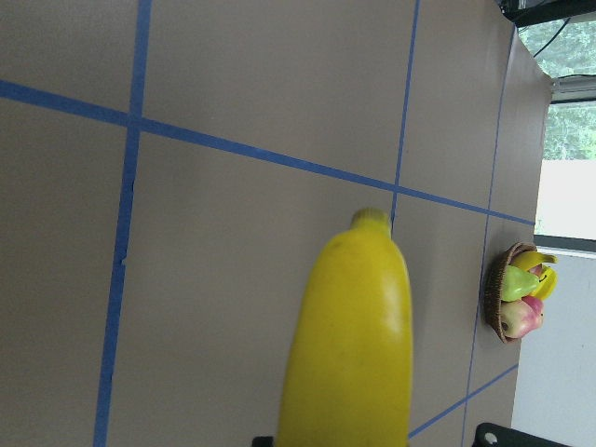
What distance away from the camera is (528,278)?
90.4cm

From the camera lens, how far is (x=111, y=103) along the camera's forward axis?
0.997 ft

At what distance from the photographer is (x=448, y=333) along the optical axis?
0.806 m

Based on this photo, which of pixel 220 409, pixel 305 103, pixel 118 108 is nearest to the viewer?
pixel 118 108

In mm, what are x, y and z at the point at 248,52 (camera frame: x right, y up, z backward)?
(-45, 156, -391)

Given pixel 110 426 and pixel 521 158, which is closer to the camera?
pixel 110 426

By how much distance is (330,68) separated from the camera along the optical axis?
47.9 cm

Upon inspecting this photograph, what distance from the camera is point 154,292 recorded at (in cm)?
34.4

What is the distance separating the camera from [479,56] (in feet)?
2.587

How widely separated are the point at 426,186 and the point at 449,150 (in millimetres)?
100

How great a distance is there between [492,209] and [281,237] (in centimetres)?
64.0

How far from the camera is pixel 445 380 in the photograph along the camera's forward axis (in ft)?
2.690

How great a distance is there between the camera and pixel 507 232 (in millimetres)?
1015

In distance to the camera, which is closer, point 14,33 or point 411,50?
point 14,33

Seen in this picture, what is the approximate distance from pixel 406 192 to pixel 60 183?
0.472 meters

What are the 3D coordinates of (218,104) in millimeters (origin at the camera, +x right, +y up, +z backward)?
(-69, 104, -372)

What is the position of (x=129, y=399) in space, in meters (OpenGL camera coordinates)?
(-0.131, -0.136, -0.337)

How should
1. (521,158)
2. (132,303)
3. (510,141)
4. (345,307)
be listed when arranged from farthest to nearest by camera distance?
1. (521,158)
2. (510,141)
3. (132,303)
4. (345,307)

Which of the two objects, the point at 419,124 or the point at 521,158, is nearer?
the point at 419,124

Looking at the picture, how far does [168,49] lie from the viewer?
0.333 metres

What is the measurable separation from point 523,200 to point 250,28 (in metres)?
0.938

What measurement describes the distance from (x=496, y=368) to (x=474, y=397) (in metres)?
0.148

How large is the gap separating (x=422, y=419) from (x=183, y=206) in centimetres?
61.9
